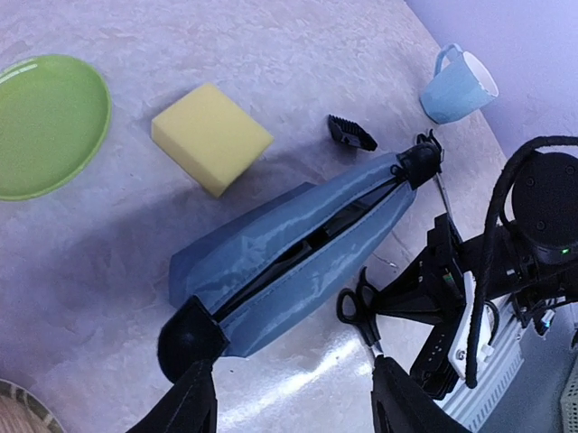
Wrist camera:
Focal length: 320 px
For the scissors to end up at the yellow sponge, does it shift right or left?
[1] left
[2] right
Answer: [1] left
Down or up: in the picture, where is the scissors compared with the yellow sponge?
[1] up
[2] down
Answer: [2] down
